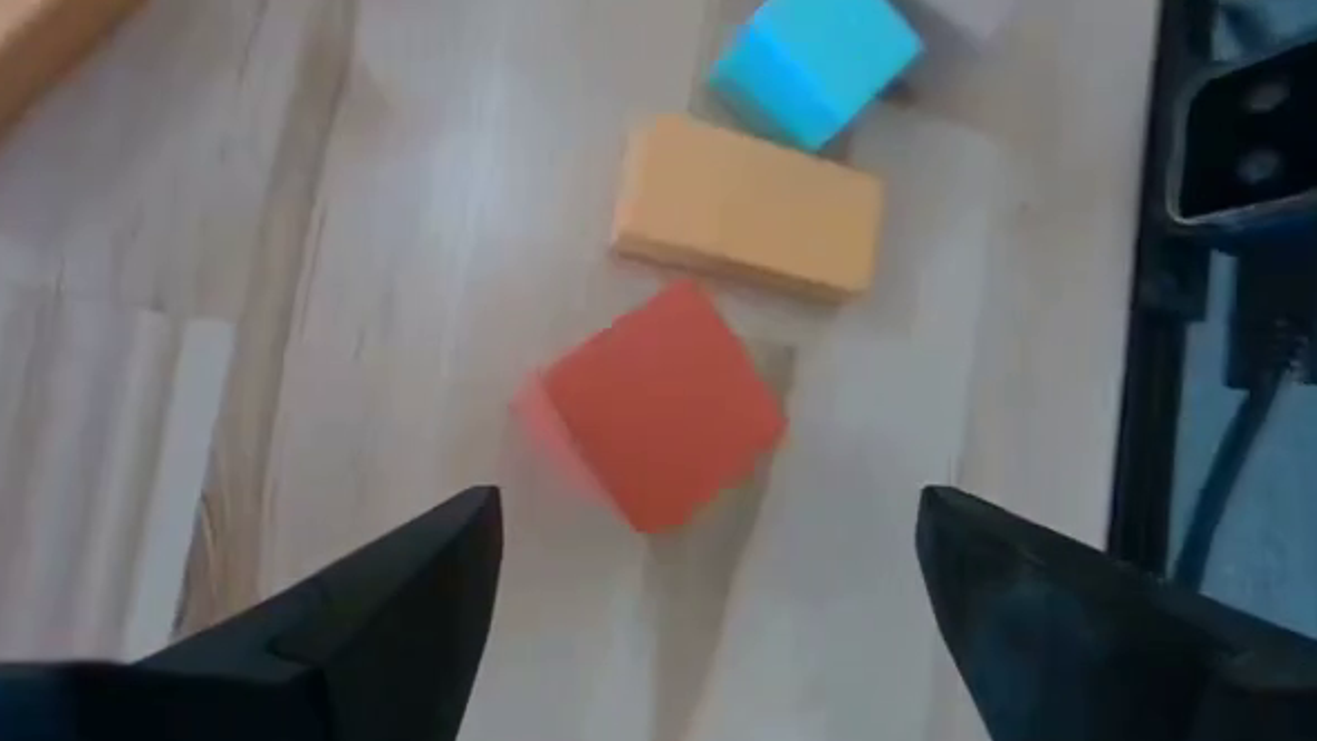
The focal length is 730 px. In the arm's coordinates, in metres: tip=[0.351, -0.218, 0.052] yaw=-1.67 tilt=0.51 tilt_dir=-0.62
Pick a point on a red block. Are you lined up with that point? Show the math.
Red block: pixel (659, 407)
Going straight down, the gripper lands at: (629, 501)
Gap right in the picture ≈ -0.010 m, ignoring height (the point only appears right of the landing spot because of the viewpoint)
Gap up in the picture ≈ 0.017 m
Picture right, in the arm's axes = (cos(yaw), sin(yaw)) = (cos(-1.67), sin(-1.67)) = (-0.099, -0.995)
Picture up, in the arm's axes = (-sin(yaw), cos(yaw)) = (0.995, -0.099)
Move = gap right × picture right + gap up × picture up = -0.010 × (-0.099, -0.995) + 0.017 × (0.995, -0.099) = (0.018, 0.008) m
Target = tip + move = (0.351, -0.218) + (0.018, 0.008) = (0.369, -0.210) m
Distance to move = √(0.018² + 0.008²) = 0.01970 m
Lined up (within 0.02 m)? 0.01970 < 0.02, so yes
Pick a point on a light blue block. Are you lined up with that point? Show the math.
Light blue block: pixel (813, 54)
Going straight down, the gripper lands at: (629, 501)
Gap right in the picture ≈ 0.031 m
Gap up in the picture ≈ 0.094 m
Picture right, in the arm's axes = (cos(yaw), sin(yaw)) = (cos(-1.67), sin(-1.67)) = (-0.099, -0.995)
Picture up, in the arm's axes = (-sin(yaw), cos(yaw)) = (0.995, -0.099)
Move = gap right × picture right + gap up × picture up = 0.031 × (-0.099, -0.995) + 0.094 × (0.995, -0.099) = (0.090, -0.040) m
Target = tip + move = (0.351, -0.218) + (0.090, -0.040) = (0.441, -0.258) m
Distance to move = √(0.090² + (-0.040)²) = 0.098 m
Lined up (within 0.02 m)? 0.098 ≥ 0.02, so no
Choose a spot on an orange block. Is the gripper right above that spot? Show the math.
Orange block: pixel (748, 206)
Going straight down, the gripper lands at: (629, 501)
Gap right in the picture ≈ 0.024 m
Gap up in the picture ≈ 0.066 m
Picture right, in the arm's axes = (cos(yaw), sin(yaw)) = (cos(-1.67), sin(-1.67)) = (-0.099, -0.995)
Picture up, in the arm's axes = (-sin(yaw), cos(yaw)) = (0.995, -0.099)
Move = gap right × picture right + gap up × picture up = 0.024 × (-0.099, -0.995) + 0.066 × (0.995, -0.099) = (0.063, -0.030) m
Target = tip + move = (0.351, -0.218) + (0.063, -0.030) = (0.414, -0.248) m
Distance to move = √(0.063² + (-0.030)²) = 0.070 m
Lined up (within 0.02 m)? 0.070 ≥ 0.02, so no
